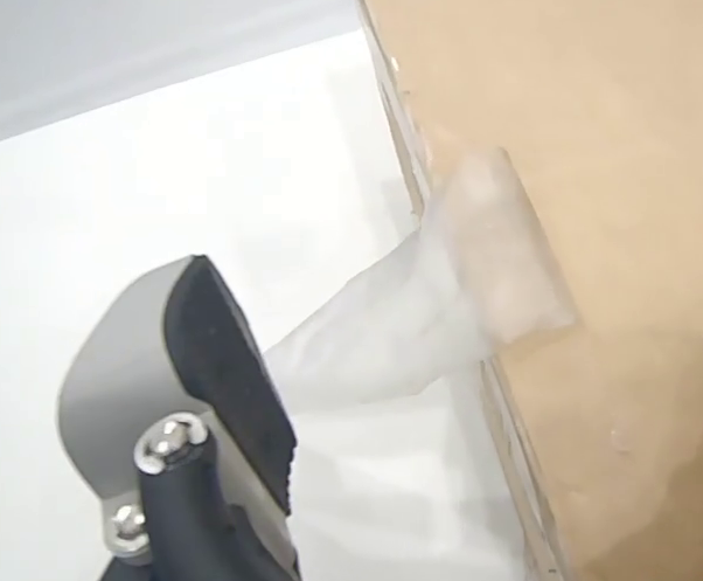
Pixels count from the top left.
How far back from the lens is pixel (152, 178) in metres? About 0.399 m
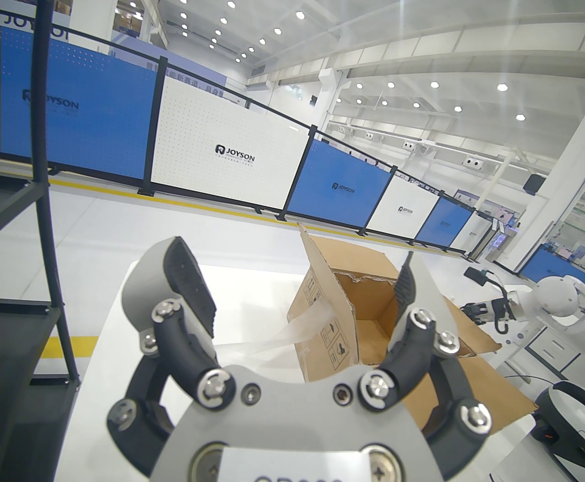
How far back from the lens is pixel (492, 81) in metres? About 5.150 m
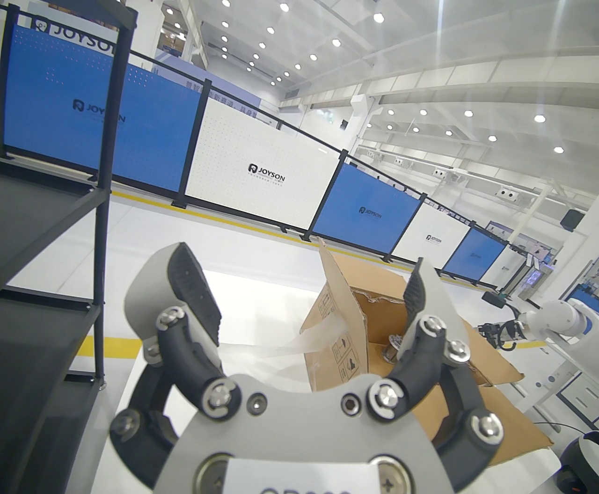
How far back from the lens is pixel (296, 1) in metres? About 5.052 m
